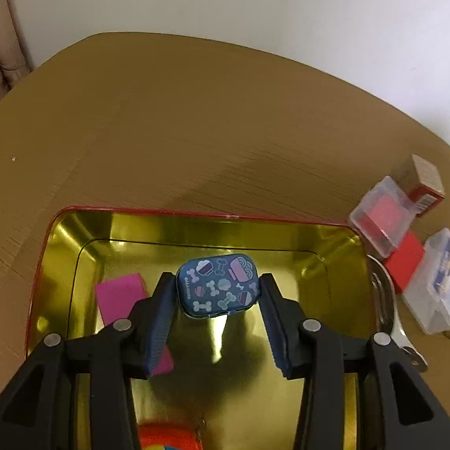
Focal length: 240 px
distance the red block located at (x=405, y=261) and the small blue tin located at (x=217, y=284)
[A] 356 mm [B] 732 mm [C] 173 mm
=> C
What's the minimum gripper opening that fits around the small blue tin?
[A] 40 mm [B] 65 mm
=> A
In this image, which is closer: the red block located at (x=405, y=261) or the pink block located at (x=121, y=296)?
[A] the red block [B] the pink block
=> B
